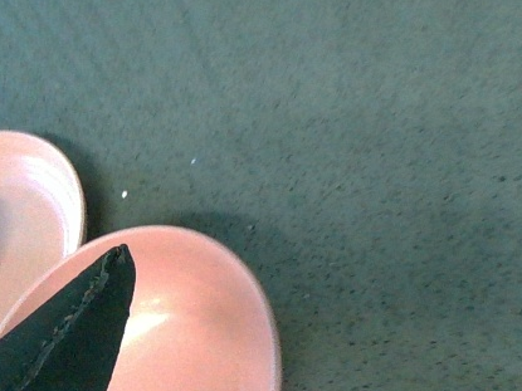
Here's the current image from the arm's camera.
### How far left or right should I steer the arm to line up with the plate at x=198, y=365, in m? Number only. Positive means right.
-0.051

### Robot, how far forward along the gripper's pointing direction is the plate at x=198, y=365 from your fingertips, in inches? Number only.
3.5

